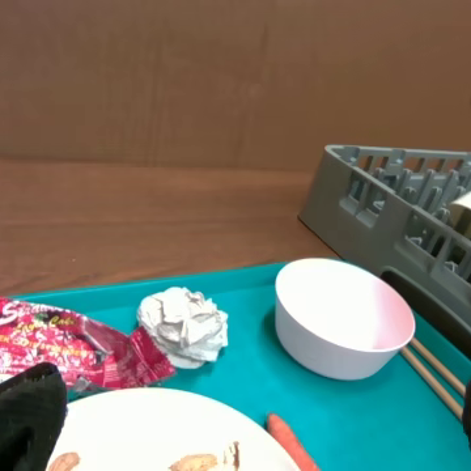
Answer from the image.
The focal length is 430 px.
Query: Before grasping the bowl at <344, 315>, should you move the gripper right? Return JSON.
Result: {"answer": true}
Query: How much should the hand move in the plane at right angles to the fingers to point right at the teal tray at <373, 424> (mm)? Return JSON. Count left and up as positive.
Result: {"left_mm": -80, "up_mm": -189}
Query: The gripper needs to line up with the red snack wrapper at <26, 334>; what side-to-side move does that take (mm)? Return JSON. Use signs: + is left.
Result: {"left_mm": 157}
